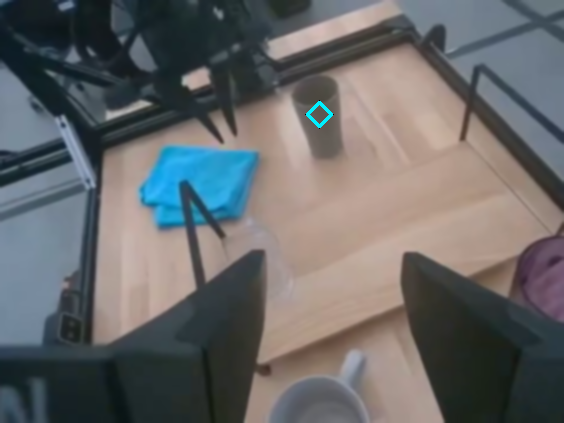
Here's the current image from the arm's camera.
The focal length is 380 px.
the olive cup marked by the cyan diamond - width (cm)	7
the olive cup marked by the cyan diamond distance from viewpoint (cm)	59
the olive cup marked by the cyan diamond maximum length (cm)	14
